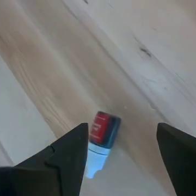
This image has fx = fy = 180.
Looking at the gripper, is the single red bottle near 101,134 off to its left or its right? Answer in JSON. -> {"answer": "left"}
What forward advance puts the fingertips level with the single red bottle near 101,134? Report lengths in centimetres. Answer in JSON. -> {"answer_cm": 1.3}
